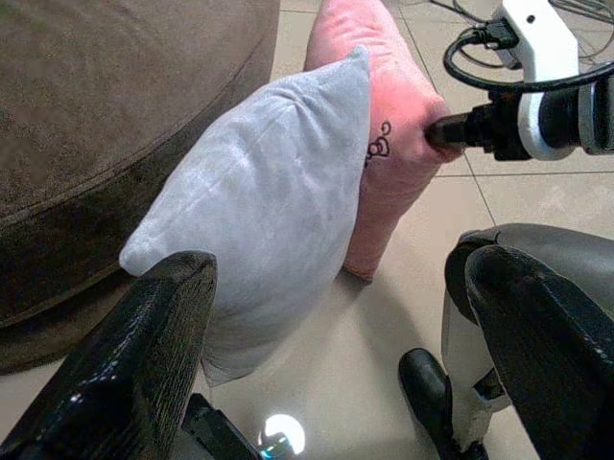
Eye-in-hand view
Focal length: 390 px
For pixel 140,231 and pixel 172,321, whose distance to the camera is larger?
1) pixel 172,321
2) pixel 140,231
2
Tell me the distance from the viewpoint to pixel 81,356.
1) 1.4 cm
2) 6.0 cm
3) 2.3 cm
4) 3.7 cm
2
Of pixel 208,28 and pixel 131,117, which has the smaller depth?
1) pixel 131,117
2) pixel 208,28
1
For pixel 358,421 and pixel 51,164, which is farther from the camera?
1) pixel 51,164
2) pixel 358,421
2
